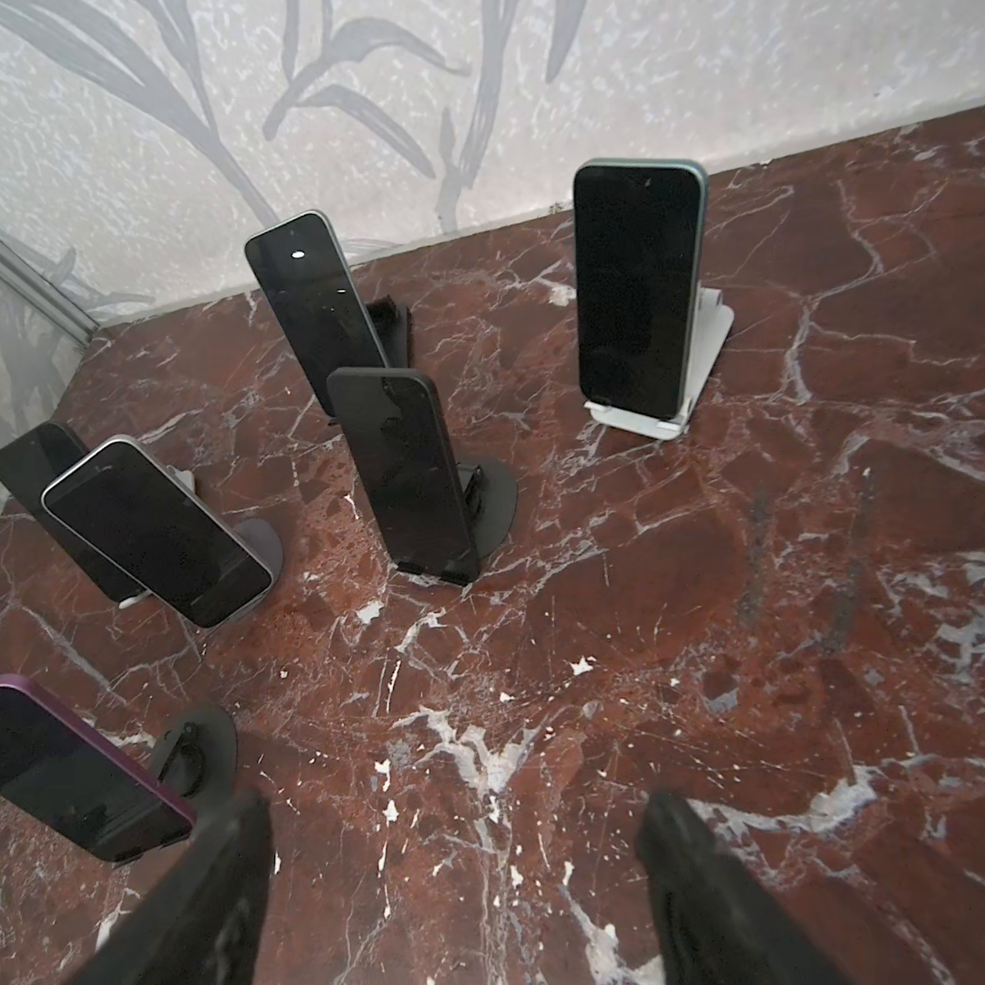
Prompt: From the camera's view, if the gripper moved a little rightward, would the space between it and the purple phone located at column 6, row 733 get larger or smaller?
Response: larger

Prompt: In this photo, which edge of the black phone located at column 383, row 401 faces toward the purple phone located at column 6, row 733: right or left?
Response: left

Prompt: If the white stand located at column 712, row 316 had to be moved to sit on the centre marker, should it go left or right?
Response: left

